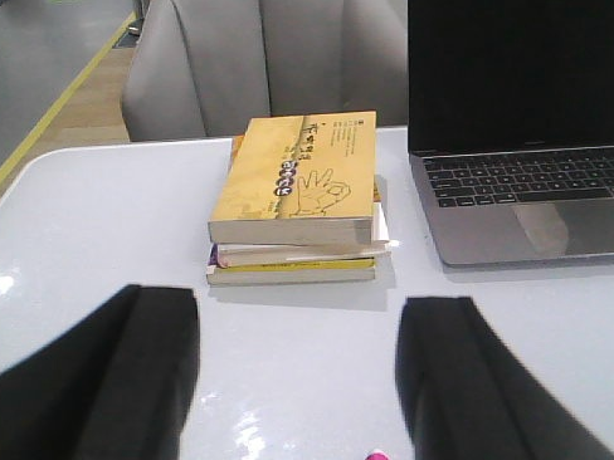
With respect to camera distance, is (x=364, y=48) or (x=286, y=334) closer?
(x=286, y=334)

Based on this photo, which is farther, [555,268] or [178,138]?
[178,138]

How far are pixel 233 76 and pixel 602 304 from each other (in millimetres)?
718

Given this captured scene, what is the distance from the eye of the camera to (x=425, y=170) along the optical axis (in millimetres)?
698

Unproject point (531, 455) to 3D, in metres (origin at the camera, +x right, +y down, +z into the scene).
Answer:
(0.026, 0.026, 0.075)

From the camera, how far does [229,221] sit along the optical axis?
1.788 feet

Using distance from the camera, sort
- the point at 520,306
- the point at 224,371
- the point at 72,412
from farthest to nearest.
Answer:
the point at 520,306 > the point at 224,371 > the point at 72,412

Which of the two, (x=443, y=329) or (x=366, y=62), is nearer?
(x=443, y=329)

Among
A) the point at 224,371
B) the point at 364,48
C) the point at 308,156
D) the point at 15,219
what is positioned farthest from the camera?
the point at 364,48

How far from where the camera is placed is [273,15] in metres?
1.030

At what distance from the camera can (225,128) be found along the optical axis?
3.509 feet

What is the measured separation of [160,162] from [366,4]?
0.456 metres

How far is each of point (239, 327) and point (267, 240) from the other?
0.260 feet

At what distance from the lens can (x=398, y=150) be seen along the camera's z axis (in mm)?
760

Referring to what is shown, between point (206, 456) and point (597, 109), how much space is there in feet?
1.866

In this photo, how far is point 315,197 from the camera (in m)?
0.558

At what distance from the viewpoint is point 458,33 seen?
0.669 m

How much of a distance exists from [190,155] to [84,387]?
71.8cm

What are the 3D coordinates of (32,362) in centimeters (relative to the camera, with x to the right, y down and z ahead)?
(-3.7, 1.8, 8.4)

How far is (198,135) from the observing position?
104.7 centimetres

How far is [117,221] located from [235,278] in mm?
183

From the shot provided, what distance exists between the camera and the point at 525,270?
0.560 meters

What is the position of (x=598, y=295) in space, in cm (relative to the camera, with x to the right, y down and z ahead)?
(24.5, 5.5, 52.9)
